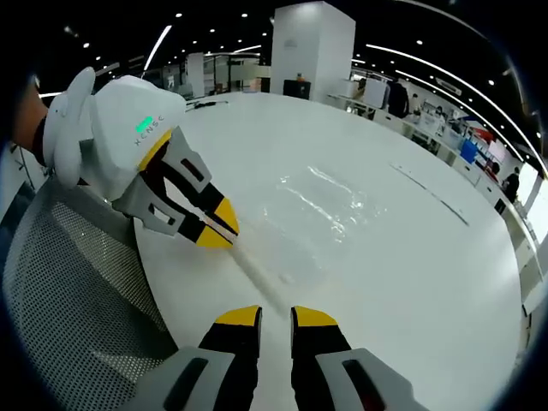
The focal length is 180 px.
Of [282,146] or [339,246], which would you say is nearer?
[339,246]

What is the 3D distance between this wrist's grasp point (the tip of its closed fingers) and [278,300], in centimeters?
4.7

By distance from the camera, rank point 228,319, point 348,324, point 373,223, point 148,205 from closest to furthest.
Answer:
point 228,319
point 148,205
point 348,324
point 373,223

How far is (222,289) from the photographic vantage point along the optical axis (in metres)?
0.17

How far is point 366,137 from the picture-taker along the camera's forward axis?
1.898ft

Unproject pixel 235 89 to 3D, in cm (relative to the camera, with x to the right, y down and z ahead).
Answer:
(-94.9, -321.7, 362.3)

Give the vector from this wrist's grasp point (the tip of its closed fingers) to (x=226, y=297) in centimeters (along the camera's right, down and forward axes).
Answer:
(-5.9, 2.4, 3.7)

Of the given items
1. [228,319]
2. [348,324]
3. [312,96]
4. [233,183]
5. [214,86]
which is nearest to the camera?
[228,319]

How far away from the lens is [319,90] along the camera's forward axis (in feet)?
5.80

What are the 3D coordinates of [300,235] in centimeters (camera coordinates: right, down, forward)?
(3.4, 2.2, 22.7)

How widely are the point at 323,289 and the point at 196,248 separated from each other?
15.3 centimetres

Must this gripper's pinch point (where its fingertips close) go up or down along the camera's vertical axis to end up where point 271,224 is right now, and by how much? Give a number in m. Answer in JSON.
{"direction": "up", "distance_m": 0.047}

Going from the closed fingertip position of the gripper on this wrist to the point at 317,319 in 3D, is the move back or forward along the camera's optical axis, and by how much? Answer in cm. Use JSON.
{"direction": "back", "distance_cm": 4.3}

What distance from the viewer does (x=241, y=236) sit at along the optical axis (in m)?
0.22

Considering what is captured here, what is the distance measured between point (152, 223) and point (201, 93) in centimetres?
452.8

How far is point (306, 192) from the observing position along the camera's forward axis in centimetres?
29.3

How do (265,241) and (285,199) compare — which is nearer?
(265,241)

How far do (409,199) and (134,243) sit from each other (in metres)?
0.51

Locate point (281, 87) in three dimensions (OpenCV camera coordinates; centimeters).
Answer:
(9.8, -173.0, 195.0)

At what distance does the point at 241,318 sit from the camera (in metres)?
0.08

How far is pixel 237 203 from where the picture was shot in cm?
26.4

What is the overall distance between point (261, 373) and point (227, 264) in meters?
0.12

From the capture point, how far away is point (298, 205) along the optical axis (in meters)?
0.27

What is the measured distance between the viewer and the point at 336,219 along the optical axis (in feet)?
0.82

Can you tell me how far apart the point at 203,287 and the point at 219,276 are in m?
0.02

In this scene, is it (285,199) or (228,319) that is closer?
(228,319)

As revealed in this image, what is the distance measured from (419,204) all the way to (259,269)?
0.36 meters
